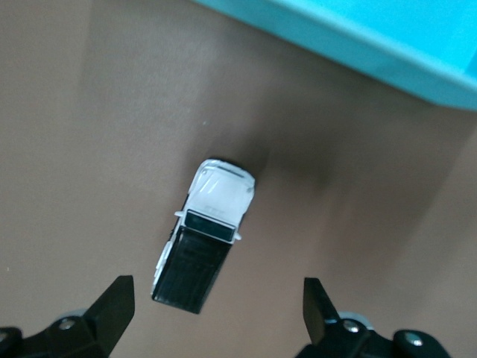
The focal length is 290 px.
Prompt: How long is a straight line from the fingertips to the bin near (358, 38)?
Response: The fingertips are 14.7 cm from the bin near (358, 38).

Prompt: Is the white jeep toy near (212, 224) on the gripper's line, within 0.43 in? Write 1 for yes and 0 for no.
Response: 0

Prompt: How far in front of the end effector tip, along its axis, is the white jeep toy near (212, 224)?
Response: 6.0 cm or so.

